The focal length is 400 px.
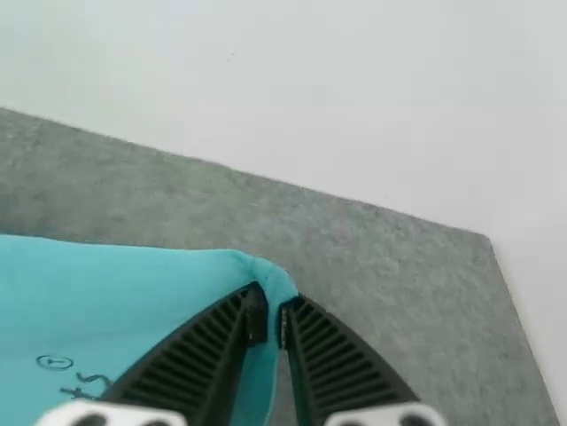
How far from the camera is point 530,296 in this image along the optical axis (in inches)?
18.68

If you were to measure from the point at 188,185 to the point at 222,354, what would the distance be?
32.5 centimetres

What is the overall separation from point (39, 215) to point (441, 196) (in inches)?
16.95

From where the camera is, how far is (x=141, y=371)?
0.09m

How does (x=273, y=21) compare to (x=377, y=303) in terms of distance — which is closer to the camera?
(x=273, y=21)

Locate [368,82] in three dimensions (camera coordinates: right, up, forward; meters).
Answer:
(0.071, 0.122, 0.374)

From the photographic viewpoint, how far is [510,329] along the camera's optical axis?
465 millimetres

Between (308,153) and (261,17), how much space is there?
16.0cm

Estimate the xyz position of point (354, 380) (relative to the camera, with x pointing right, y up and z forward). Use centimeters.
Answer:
(1.3, -3.6, 8.6)

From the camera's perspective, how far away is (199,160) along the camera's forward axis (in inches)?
16.70

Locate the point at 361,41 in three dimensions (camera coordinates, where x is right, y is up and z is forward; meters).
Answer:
(0.059, 0.146, 0.341)

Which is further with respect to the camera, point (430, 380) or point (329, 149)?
point (329, 149)

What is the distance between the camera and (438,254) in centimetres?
49.0

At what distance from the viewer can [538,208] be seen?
0.48 metres

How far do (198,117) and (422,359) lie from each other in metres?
0.33

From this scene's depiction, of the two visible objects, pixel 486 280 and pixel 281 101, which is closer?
pixel 281 101

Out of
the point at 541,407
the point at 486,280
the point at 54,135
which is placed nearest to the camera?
the point at 54,135

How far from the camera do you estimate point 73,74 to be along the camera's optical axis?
37.9cm

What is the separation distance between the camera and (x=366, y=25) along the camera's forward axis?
329 mm

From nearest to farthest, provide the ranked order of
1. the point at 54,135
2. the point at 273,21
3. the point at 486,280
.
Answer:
the point at 273,21
the point at 54,135
the point at 486,280

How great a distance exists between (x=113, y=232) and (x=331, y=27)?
252 millimetres

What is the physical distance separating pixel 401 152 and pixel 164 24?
26.9 cm

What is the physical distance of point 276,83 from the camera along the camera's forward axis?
0.38 meters
